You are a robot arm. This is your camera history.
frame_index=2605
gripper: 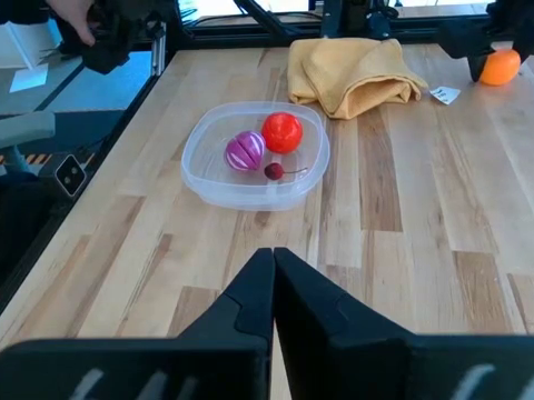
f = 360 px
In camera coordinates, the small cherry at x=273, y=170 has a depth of 449 millimeters.
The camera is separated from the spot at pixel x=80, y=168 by 471 millimeters.
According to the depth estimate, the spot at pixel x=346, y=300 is 72 millimeters from the camera.
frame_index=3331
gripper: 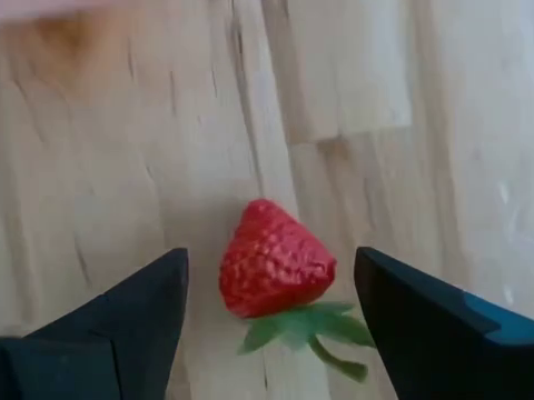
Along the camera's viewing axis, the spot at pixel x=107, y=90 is 115 millimeters out.
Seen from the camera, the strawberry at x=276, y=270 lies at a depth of 96 millimeters.
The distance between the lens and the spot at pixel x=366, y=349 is 122 millimeters.
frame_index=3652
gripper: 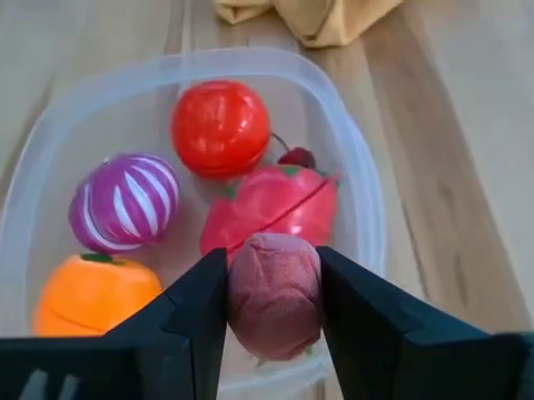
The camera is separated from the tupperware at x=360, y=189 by 212 millimeters.
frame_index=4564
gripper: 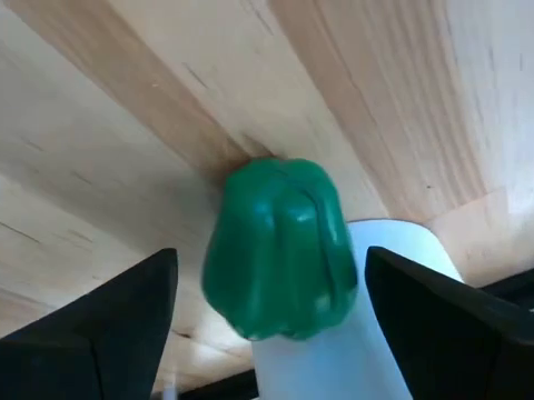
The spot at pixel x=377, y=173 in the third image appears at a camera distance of 216 millimeters.
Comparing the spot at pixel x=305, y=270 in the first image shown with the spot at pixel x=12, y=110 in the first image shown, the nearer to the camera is the spot at pixel x=305, y=270 in the first image shown.
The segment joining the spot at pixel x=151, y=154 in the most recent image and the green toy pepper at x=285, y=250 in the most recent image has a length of 48 millimeters.
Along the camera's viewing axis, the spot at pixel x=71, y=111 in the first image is 2026 millimeters out.
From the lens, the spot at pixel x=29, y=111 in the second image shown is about 112 millimeters away.
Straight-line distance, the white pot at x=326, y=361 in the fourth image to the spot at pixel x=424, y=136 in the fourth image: 82 millimeters.
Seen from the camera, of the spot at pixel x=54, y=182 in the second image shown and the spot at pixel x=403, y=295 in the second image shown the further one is the spot at pixel x=54, y=182 in the second image shown.
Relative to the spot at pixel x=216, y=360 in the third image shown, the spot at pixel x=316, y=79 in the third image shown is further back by 171 millimeters.
